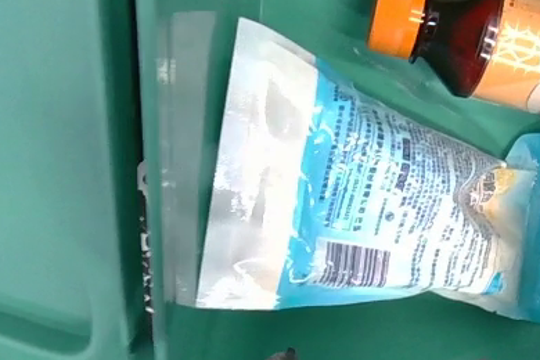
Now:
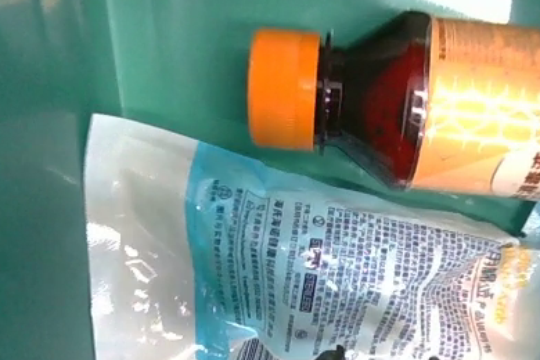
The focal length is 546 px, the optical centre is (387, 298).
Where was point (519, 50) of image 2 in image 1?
out of view
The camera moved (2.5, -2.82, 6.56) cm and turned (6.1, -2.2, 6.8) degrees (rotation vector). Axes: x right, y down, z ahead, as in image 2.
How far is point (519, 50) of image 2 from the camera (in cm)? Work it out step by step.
Same point in image 1: out of view, so can't triangulate
Estimated depth: about 12.4 cm
